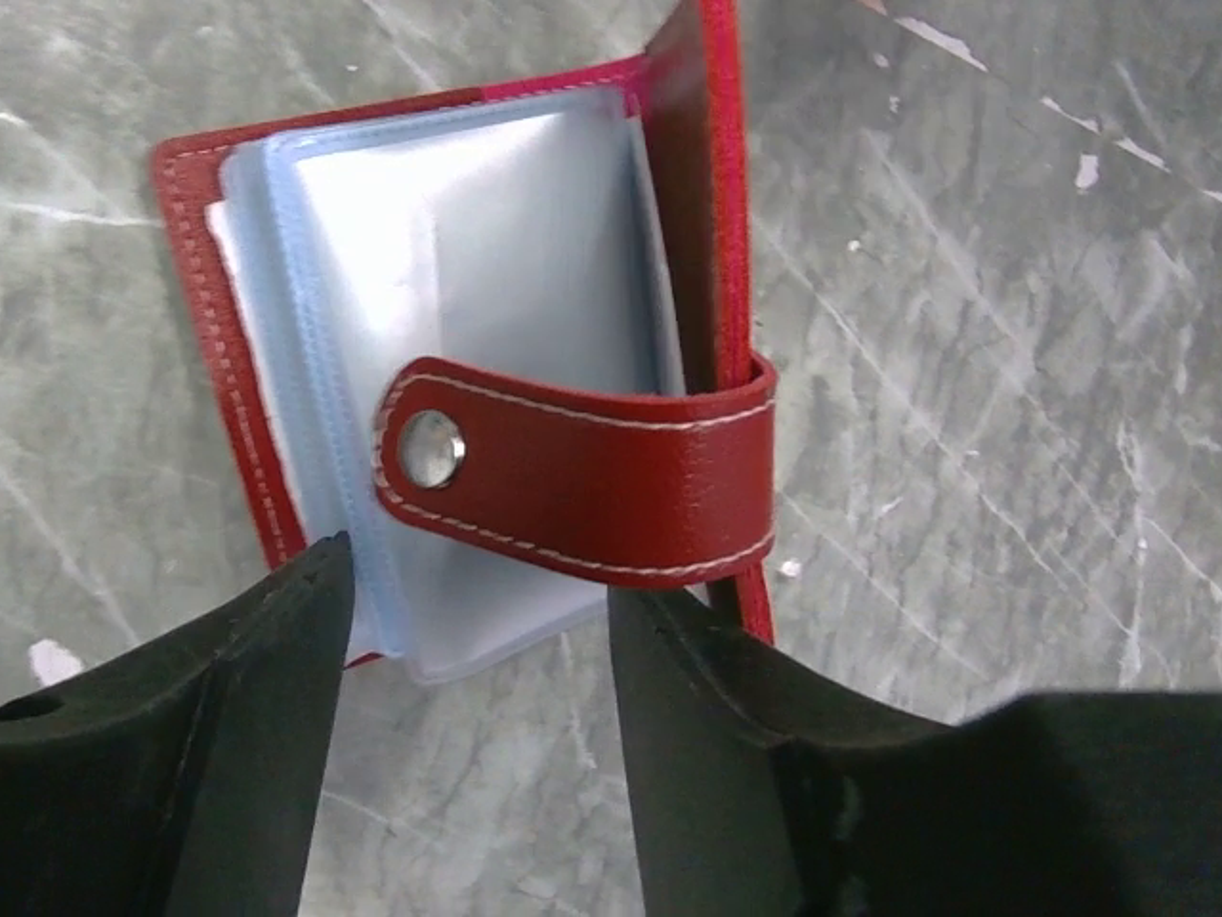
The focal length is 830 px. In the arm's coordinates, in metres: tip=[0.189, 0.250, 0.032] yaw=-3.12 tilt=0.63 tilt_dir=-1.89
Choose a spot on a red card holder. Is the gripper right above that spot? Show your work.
Red card holder: pixel (613, 488)
Spot straight below the gripper: (475, 558)
Gap right in the picture ≈ 0.009 m
Gap up in the picture ≈ 0.028 m
Picture right, in the arm's axes = (cos(yaw), sin(yaw)) = (cos(-3.12), sin(-3.12)) = (-1.000, -0.022)
Picture up, in the arm's axes = (-sin(yaw), cos(yaw)) = (0.022, -1.000)
Move = gap right * picture right + gap up * picture up = 0.009 * (-1.000, -0.022) + 0.028 * (0.022, -1.000) = (-0.008, -0.028) m
Target = tip + move = (0.189, 0.250) + (-0.008, -0.028) = (0.181, 0.222) m
Length of the move = sqrt((-0.008)^2 + (-0.028)^2) = 0.029 m
Lined up (within 0.02 m)? 0.029 >= 0.02, so no
